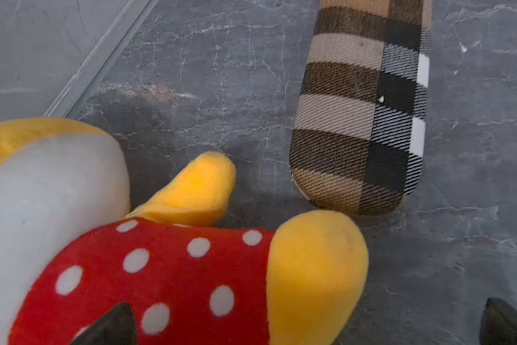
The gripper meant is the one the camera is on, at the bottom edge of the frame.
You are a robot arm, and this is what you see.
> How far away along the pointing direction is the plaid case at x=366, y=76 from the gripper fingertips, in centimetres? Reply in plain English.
The forward distance from the fingertips along the gripper's axis to the plaid case at x=366, y=76 is 8.9 centimetres.
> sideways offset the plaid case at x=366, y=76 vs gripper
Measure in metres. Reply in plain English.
The left/right displacement of the plaid case at x=366, y=76 relative to the tool tip is 0.027 metres right.
